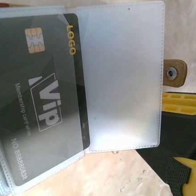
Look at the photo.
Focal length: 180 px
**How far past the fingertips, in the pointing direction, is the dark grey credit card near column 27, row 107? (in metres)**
0.008 metres.

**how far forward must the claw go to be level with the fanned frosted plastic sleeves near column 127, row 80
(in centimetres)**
3.8 centimetres.

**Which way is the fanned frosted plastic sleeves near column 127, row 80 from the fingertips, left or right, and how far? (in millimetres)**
30 millimetres right.

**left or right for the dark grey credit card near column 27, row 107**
Left.

